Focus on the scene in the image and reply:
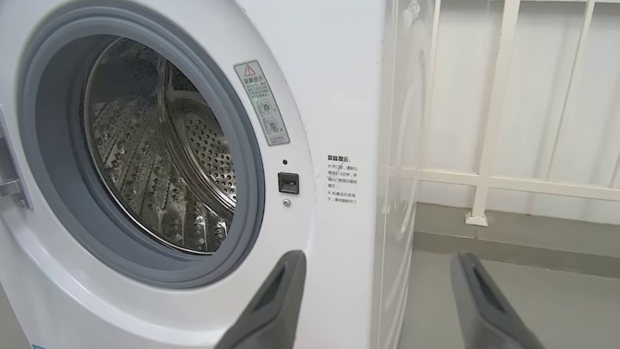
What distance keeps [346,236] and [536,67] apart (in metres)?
0.991

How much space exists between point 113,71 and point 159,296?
13.41 inches

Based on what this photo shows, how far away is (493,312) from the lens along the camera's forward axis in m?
0.072

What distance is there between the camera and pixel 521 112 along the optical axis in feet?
3.524

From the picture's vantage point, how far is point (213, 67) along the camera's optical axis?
38.2cm

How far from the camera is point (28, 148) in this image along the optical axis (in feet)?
1.661

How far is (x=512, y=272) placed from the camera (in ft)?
3.269

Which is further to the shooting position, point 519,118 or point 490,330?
point 519,118

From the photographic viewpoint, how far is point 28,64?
463mm

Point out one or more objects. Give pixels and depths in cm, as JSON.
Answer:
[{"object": "white railing", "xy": [607, 192], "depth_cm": 97.7}]

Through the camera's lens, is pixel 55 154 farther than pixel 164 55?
Yes

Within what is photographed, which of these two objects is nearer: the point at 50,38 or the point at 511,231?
the point at 50,38

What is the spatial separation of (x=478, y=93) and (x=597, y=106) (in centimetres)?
35.2

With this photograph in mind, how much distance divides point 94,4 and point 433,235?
0.959 m

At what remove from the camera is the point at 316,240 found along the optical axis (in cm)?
37.6

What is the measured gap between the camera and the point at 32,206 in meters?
0.545

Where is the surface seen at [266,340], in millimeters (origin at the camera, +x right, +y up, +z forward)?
(-9, -34, 76)

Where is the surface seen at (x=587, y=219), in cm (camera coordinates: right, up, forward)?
(94.9, -15.2, 113.6)
